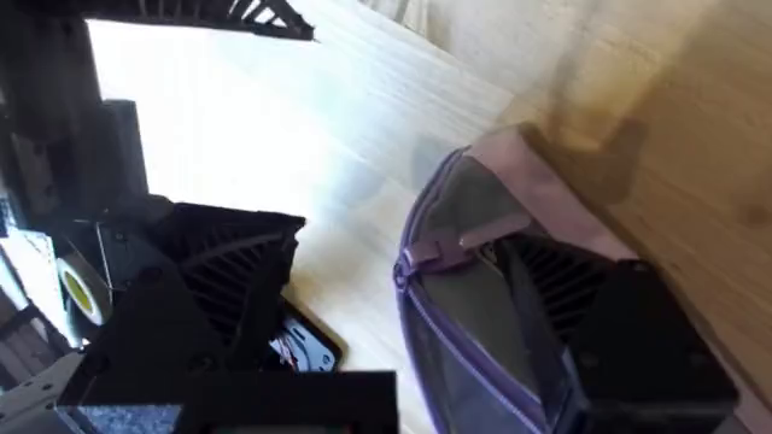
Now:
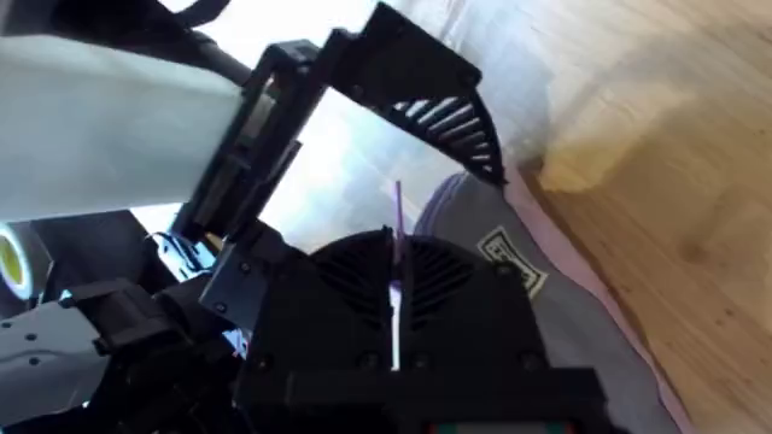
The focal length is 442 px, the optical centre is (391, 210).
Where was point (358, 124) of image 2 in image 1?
[343, 120]
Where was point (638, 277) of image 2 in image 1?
[687, 252]
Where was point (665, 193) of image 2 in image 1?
[706, 146]
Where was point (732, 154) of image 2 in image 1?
out of view
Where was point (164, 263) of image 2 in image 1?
hidden
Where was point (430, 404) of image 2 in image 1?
on the gripper
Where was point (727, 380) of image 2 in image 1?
out of view
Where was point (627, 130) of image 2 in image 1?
[644, 75]
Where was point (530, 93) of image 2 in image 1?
[517, 50]
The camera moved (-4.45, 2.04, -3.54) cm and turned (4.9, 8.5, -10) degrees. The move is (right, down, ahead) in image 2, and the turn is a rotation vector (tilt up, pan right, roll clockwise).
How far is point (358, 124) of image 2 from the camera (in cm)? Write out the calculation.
Match in image 1: (343, 120)
Lens distortion: small
Without the rotation = (343, 120) rotated by (-4.9, -8.5, 10) degrees = (290, 144)
Parallax in x = 290 - 358 = -68 px
Pixels from centre = 290 - 391 = -101 px
Depth = (focal length * move right - pixels from centre * move ahead) / parallax = (442 * (-4.45) - (-101) * (-3.54)) / (-68) = (-1966.9 - 357.54) / (-68) = -2324.44 / (-68) = 34.2 cm
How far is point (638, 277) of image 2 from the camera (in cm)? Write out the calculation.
Match in image 1: (687, 252)
Lens distortion: small
Without the rotation = (687, 252) rotated by (-4.9, -8.5, 10) degrees = (590, 328)
Parallax in y = 328 - 277 = 51 px
Pixels from centre = 328 - 210 = 118 px
Depth = (focal length * move down - pixels from centre * move ahead) / parallax = (442 * 2.04 - 118 * (-3.54)) / 51 = (901.68 - (-417.72)) / 51 = 1319.4 / 51 = 25.9 cm
